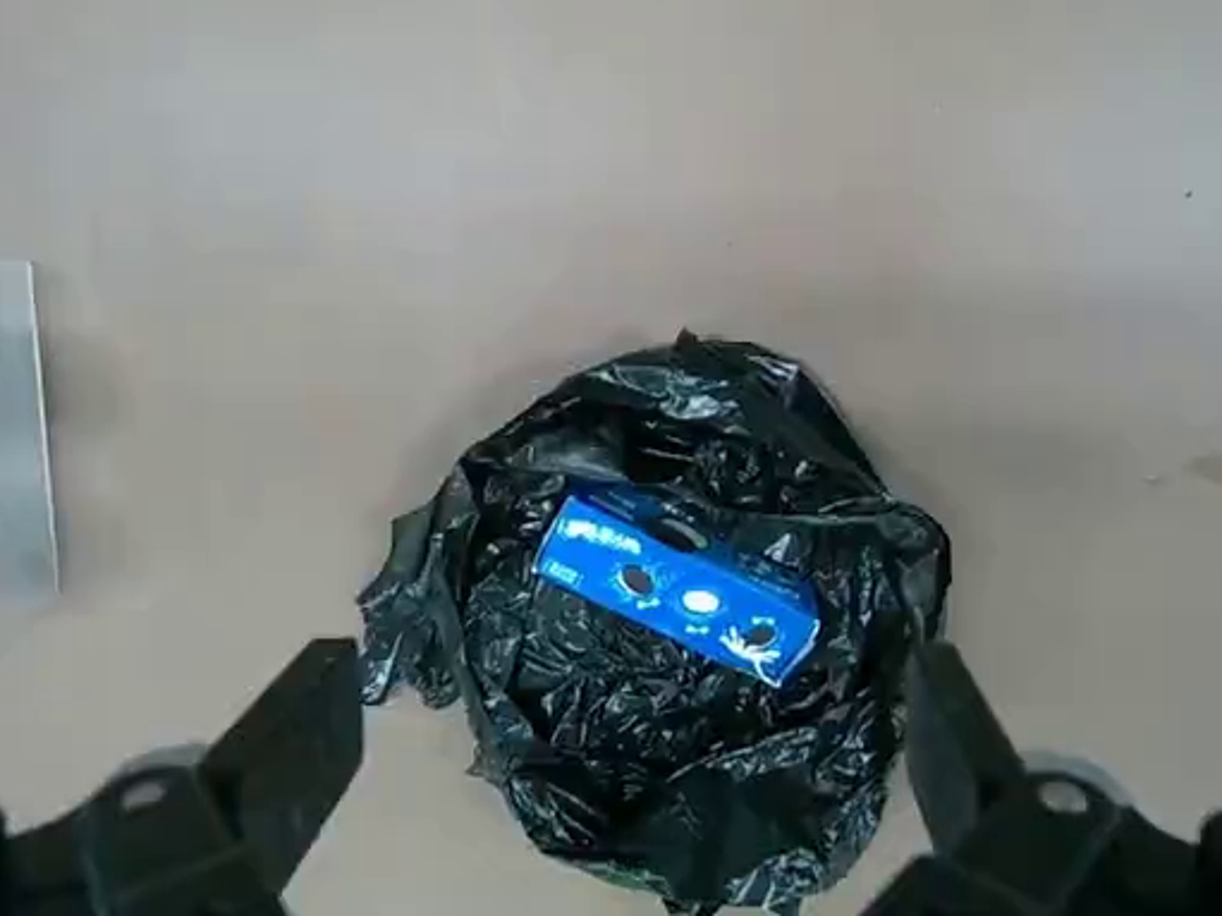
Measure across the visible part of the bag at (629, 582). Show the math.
Actual span ≈ 36.2 cm
Edge pixels: (488, 437), (874, 835)
Span in pixels = √((874 - 488)² + (835 - 437)²) = 554 px
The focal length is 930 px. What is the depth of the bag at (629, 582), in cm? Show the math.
Distance = focal length · actual span / span in pixels = 930 · 36.2 / 554 = 60.8 cm
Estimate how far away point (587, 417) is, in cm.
53.6
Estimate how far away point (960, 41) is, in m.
0.580
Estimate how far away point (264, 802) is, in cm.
11.0
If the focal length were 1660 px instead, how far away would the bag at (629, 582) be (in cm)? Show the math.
Distance = focal length · actual span / span in pixels = 1660 · 36.2 / 554 = 108.5 cm
